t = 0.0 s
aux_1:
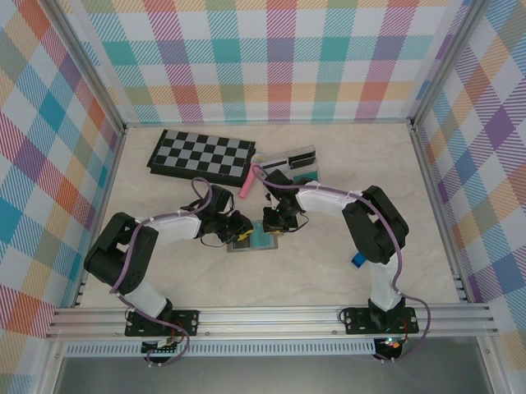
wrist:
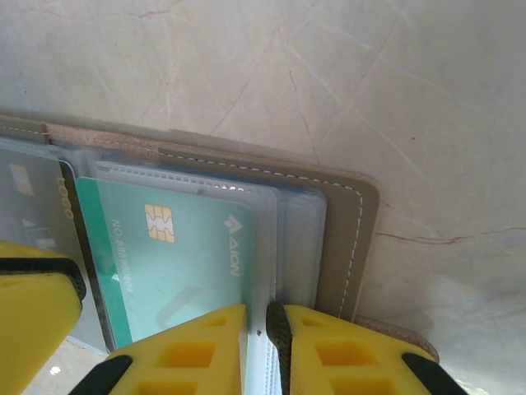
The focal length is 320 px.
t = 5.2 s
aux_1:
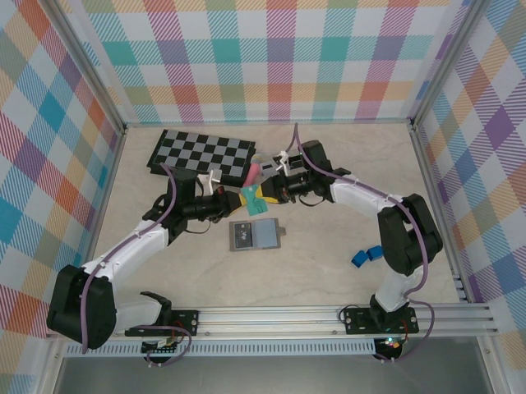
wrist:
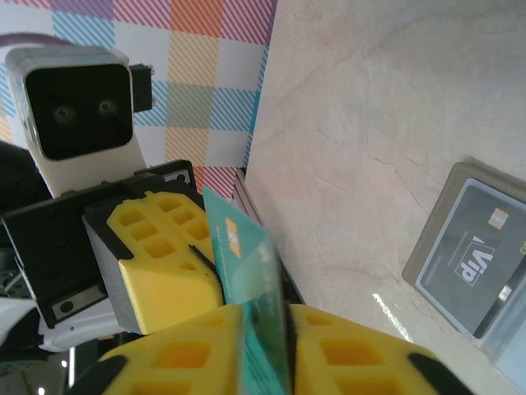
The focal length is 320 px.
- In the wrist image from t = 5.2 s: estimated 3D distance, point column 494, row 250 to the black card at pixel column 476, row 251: 12 mm
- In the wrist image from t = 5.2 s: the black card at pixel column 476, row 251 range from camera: 207 mm
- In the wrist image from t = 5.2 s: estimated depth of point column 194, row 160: 697 mm
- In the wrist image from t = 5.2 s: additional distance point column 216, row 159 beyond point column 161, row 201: 560 mm
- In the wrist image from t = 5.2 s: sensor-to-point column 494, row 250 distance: 196 mm
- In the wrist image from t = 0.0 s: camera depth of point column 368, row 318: 89 mm
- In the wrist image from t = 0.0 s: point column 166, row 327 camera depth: 108 mm
